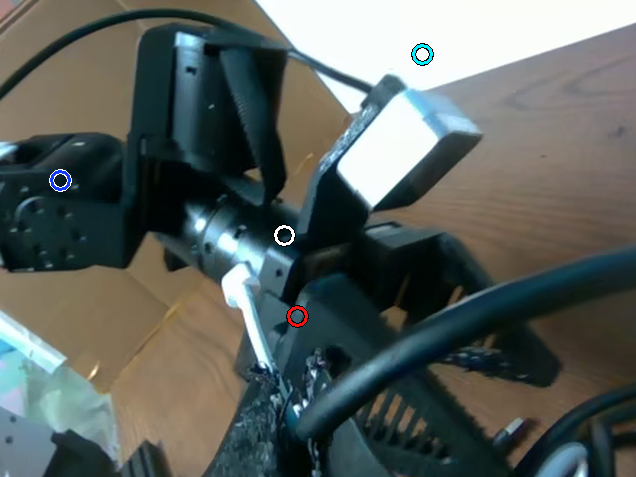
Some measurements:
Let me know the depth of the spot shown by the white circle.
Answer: I'd say 8.2 inches.
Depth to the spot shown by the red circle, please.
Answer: Roughly 5.9 inches from the viewpoint.
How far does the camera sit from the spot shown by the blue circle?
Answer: Depth: 8.2 inches.
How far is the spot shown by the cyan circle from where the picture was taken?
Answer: Somewhere near 32.3 inches.
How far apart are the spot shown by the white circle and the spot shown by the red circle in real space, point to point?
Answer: Estimated: 2.6 inches.
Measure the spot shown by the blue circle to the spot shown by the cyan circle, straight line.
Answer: Somewhere around 29.0 inches.
